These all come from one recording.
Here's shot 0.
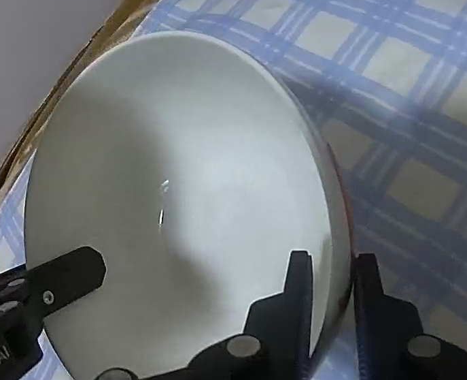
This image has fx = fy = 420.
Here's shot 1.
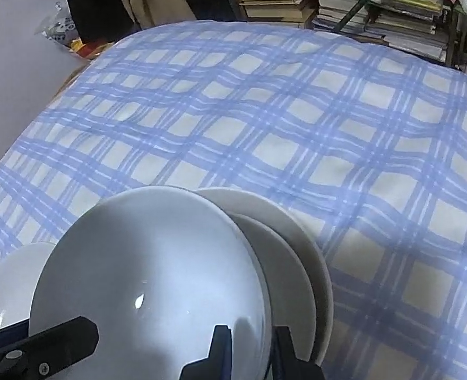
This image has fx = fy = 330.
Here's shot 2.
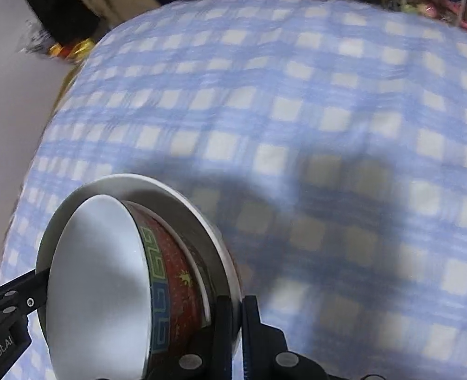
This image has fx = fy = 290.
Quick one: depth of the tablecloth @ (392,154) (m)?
0.210 meters
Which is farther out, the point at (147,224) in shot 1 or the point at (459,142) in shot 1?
The point at (459,142) in shot 1
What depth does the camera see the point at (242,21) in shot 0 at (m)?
0.255 meters
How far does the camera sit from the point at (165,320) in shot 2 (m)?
0.090 meters
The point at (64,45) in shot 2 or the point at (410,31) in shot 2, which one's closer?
The point at (410,31) in shot 2
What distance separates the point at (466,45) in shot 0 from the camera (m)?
0.177 meters
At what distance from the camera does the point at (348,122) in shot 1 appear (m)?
0.250 meters
